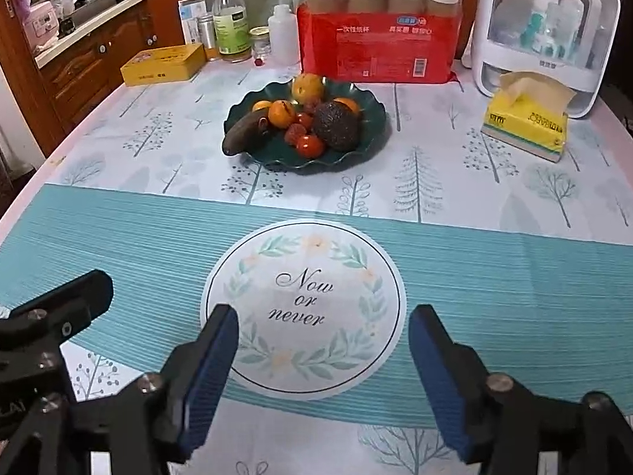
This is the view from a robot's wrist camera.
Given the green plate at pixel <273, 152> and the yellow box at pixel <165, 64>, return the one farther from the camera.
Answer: yellow box
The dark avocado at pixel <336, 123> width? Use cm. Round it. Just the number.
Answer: 7
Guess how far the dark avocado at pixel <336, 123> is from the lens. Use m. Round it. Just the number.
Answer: 0.46
